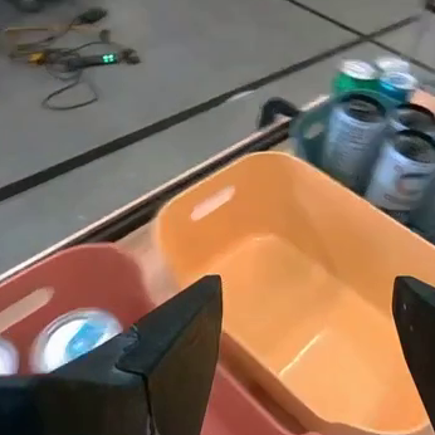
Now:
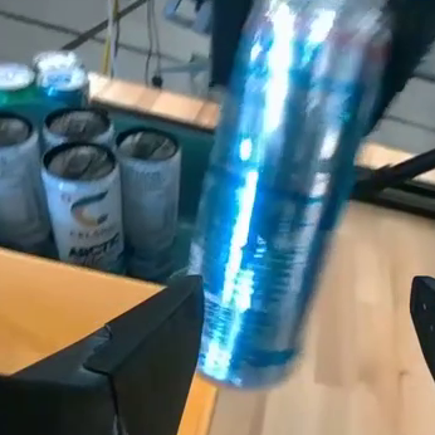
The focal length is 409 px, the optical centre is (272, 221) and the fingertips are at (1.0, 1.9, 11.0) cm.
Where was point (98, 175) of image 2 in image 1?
[427, 160]
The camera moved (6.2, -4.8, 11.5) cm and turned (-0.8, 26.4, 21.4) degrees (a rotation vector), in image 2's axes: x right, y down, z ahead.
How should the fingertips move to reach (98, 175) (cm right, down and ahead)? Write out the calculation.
Match in image 1: (427, 160)
Lens distortion: small
Without the rotation = (427, 160) rotated by (0.8, -26.4, -21.4) degrees = (204, 142)
Shift in x = 204 - 98 = 106 px
Pixels from centre = 204 - 272 = -68 px
Depth = (focal length * move right - pixels from centre * move ahead) / shift = (409 * 6.2 - (-68) * 11.5) / 106 = (2535.8 - (-782)) / 106 = 3317.8 / 106 = 31.3 cm
Right of the camera = (x - centre x) * depth / focal length = (98 - 272) * 31.3 / 409 = -13.3 cm
Down from the camera = (y - centre y) * depth / focal length = (175 - 221) * 31.3 / 409 = -3.5 cm
Offset = (right, down, depth) - fingertips = (-13.3, -3.5, 31.3) - (1.0, 1.9, 11.0) = (-14.3, -5.4, 20.3) cm
If I closed now, would that point be between the fingertips? no
